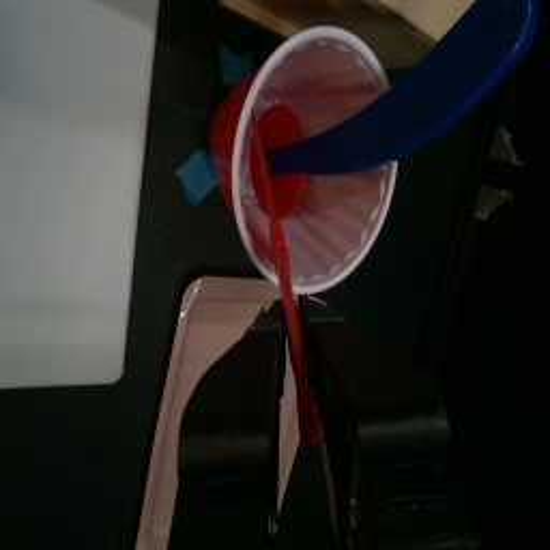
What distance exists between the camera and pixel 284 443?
363 mm

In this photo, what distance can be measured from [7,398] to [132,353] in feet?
0.270

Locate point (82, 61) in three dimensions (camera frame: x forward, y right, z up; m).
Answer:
(0.204, -0.119, 0.099)

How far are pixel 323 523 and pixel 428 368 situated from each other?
20.2cm

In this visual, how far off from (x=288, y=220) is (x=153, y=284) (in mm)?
113

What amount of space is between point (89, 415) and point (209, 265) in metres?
0.129

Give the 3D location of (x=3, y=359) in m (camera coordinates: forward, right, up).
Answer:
(0.225, -0.186, -0.043)

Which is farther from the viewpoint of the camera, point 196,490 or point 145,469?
point 145,469

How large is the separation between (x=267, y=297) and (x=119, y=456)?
16.1cm

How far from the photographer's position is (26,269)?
0.715 ft

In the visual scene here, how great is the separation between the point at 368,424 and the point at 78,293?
9.09 inches

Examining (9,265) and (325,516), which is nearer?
(9,265)

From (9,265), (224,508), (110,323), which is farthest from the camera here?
(110,323)

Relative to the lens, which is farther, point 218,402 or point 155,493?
point 155,493

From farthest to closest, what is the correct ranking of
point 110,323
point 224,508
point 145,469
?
point 145,469 > point 110,323 > point 224,508

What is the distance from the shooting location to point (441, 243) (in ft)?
1.336

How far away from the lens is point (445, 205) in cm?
39.5

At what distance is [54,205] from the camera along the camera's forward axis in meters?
0.216

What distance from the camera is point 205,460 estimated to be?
0.229 feet

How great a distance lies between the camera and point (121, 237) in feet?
0.785

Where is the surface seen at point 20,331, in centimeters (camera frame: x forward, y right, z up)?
(22.5, -17.4, -2.8)

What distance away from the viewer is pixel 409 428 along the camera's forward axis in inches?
2.78

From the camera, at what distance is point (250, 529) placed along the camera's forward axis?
0.064 m
